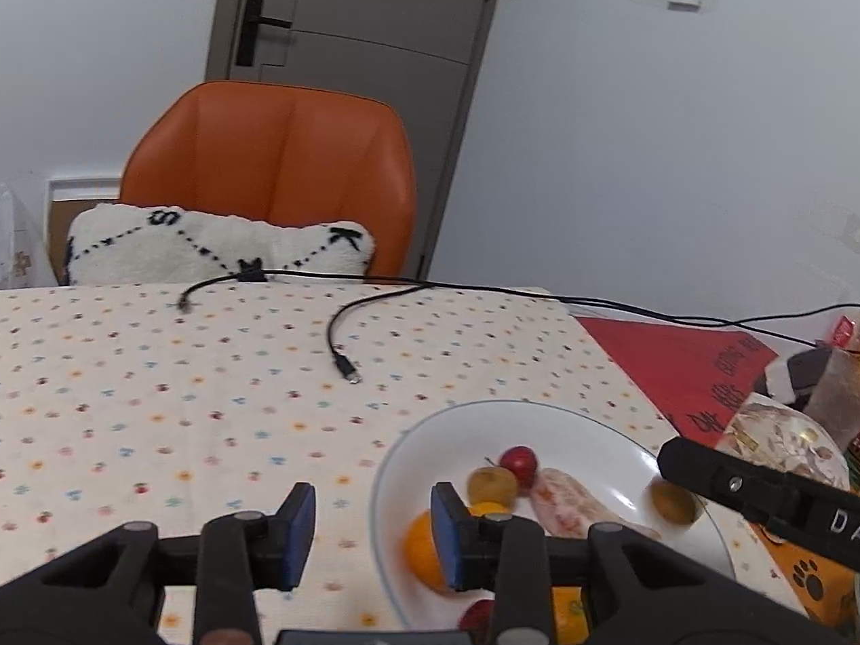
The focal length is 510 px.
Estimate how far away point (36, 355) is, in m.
0.303
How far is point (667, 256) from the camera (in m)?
0.875
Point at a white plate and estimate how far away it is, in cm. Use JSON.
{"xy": [454, 441], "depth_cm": 27.4}
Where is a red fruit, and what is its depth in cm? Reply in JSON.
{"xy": [517, 459], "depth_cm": 26.9}
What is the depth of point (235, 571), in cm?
8.1
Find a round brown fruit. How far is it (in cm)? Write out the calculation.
Location: (491, 483)
Opposite edges: (466, 483), (519, 488)
Span in the image = √((519 - 466)² + (488 - 483)²) = 53 px
Real span ≈ 2.8 cm
Depth = focal length · real span / span in the image = 510 · 2.8 / 53 = 26.9 cm
